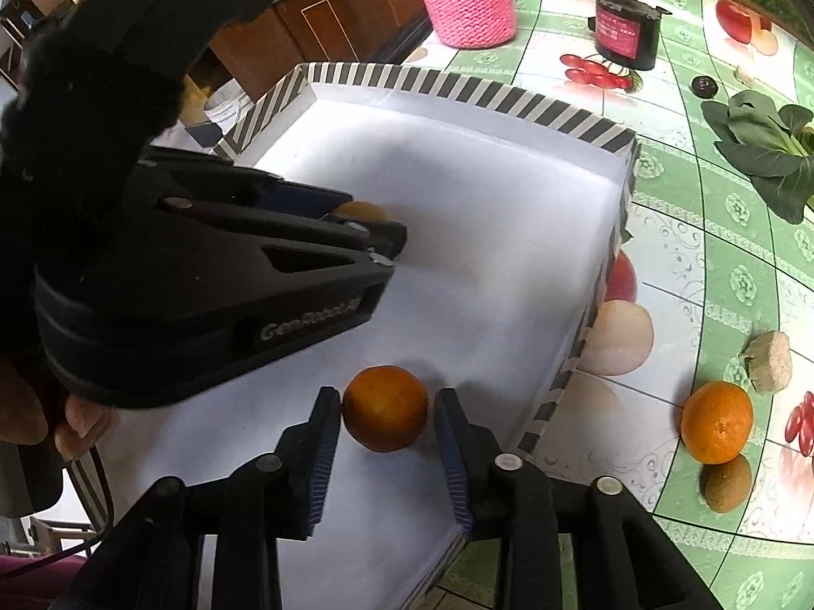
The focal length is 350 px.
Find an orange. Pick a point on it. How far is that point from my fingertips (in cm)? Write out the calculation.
Where the fingertips would meet: at (386, 403), depth ≈ 12.9 cm
Orange: at (385, 408), depth ≈ 11.3 cm
Forward = object depth - fingertip depth = 11.3 - 12.9 = -1.6 cm
Right of the fingertips ≈ 0.0 cm
Down from the fingertips ≈ -0.3 cm
Straight-line distance = √(forward² + right² + down²) = √((-1.6)² + 0.0² + (-0.3)²) = 1.6 cm
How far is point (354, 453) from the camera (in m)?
0.135
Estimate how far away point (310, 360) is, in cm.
15.6
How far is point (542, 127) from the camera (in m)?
0.146
